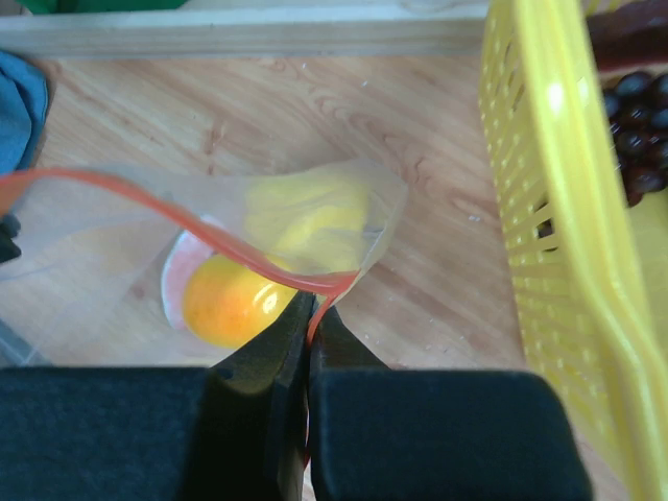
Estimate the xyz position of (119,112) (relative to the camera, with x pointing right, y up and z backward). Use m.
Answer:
(-0.226, 0.145, -0.431)

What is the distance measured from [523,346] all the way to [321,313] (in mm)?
288

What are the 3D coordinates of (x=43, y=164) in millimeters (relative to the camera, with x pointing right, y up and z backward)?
(-315, 91, -440)

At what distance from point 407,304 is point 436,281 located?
0.108ft

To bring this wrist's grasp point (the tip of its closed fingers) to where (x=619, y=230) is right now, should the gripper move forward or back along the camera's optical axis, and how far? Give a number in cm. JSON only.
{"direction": "back", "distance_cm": 2.7}

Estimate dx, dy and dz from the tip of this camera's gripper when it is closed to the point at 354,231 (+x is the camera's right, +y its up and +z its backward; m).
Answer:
(0.027, 0.034, -0.212)

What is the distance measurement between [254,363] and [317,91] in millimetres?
361

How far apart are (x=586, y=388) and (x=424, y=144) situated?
0.814ft

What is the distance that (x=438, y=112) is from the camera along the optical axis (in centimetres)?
37.5

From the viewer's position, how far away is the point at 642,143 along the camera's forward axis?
294mm

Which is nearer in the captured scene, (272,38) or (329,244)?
(329,244)

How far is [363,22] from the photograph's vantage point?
1.129ft

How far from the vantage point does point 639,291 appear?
0.397 feet

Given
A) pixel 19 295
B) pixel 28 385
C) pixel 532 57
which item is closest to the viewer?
pixel 28 385

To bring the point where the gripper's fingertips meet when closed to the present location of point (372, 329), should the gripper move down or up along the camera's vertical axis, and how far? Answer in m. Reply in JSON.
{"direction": "down", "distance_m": 0.054}

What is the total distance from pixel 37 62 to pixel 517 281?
0.550 metres

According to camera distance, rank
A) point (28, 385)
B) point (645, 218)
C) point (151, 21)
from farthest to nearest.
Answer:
point (151, 21) > point (645, 218) > point (28, 385)

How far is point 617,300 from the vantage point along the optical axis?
0.119m

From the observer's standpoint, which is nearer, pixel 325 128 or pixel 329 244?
pixel 329 244

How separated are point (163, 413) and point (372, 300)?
1.124 ft

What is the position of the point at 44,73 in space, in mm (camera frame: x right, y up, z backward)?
(-322, 195, -450)

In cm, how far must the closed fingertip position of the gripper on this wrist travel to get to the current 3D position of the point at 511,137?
18.6

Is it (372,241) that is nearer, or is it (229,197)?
(372,241)

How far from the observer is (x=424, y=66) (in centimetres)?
38.2

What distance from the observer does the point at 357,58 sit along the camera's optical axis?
39.3cm

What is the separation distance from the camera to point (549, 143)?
12.8cm

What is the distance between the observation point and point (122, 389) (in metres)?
0.033
